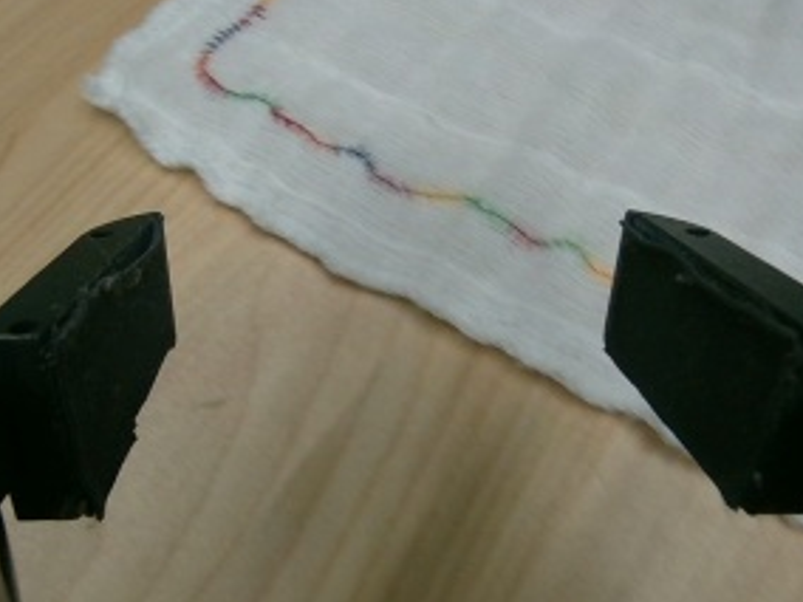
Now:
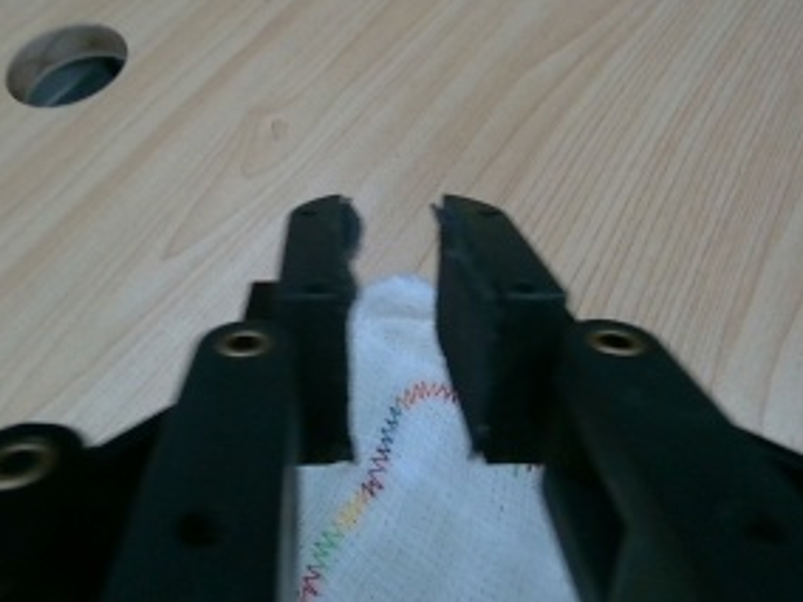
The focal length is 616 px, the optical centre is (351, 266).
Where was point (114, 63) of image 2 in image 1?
out of view
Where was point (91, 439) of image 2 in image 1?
out of view
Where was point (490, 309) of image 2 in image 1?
on the gripper
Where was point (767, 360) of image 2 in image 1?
out of view
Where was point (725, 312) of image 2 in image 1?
out of view
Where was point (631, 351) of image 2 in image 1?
on the gripper
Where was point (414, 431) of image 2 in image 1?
out of view
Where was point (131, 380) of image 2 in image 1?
out of view
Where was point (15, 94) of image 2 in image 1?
out of view
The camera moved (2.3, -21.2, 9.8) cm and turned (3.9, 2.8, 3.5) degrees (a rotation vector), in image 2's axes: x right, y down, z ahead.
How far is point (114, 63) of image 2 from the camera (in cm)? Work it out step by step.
Match in image 1: out of view, so can't triangulate
Depth by eye ~ 26.2 cm
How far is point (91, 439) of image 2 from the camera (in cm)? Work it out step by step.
Match in image 1: out of view, so can't triangulate
Depth by eye ~ 16.6 cm
